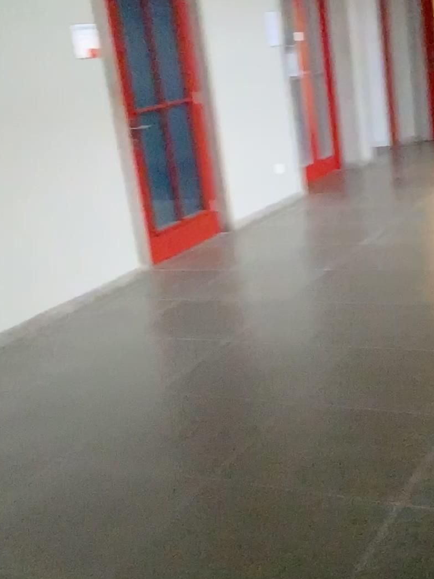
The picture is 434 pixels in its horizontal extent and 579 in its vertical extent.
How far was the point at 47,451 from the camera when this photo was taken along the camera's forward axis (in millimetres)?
3513

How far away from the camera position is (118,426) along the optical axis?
3649 mm

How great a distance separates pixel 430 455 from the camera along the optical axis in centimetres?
301

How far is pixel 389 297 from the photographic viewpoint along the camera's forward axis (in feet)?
15.9

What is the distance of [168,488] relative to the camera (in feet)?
10.0

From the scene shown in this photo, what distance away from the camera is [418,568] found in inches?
94.1

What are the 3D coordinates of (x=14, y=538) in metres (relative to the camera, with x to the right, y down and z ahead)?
(-0.65, 0.81, 2.87)

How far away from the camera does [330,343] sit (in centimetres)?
426

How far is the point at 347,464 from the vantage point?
3039 mm

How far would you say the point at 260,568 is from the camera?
8.22 feet
